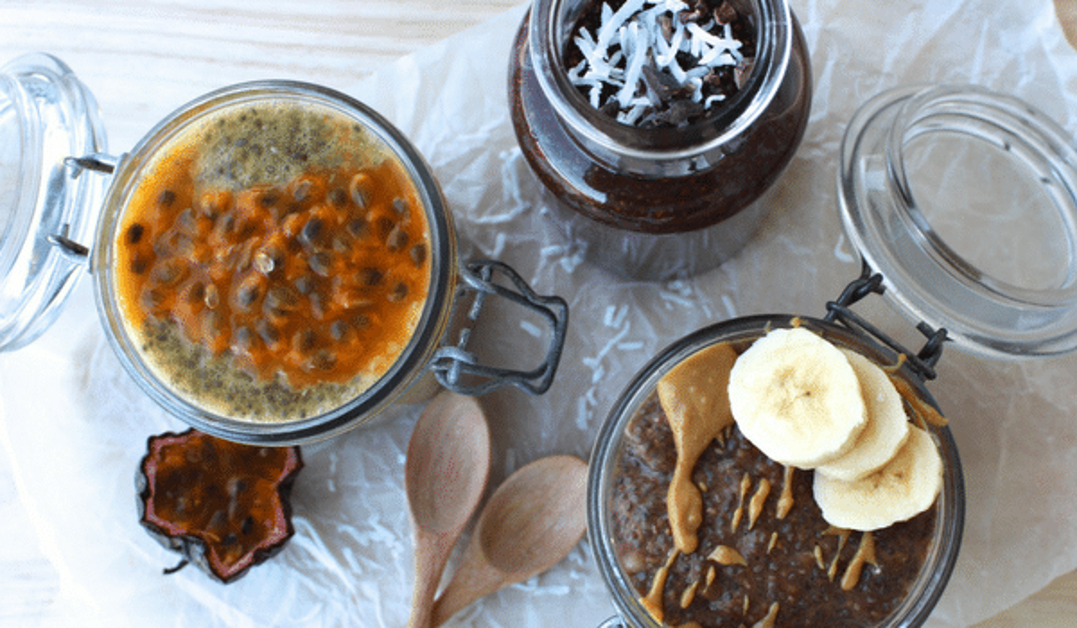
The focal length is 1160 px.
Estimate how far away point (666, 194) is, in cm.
27.6
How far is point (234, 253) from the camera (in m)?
0.278
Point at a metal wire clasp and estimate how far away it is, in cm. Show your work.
Pixel: (490, 375)
Edge pixels: (469, 393), (526, 284)
Size in pixels = √((526 − 469)² + (393 − 284)²) = 123 px
Actual size ≈ 3.2 cm
Depth = focal length × actual size / size in pixels = 1160 × 3.2 / 123 = 30.2 cm
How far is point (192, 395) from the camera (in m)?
0.284
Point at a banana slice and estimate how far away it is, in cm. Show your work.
Pixel: (797, 399)
Edge pixels: (753, 345), (842, 453)
Size in pixels = √((842 − 753)² + (453 − 345)²) = 140 px
Actual size ≈ 3.3 cm
Depth = focal length × actual size / size in pixels = 1160 × 3.3 / 140 = 27.3 cm
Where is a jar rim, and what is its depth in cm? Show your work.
Pixel: (402, 361)
Edge pixels: (205, 95), (352, 426)
Size in pixels = √((352 − 205)² + (426 − 95)²) = 362 px
Actual size ≈ 8.9 cm
Depth = focal length × actual size / size in pixels = 1160 × 8.9 / 362 = 28.5 cm
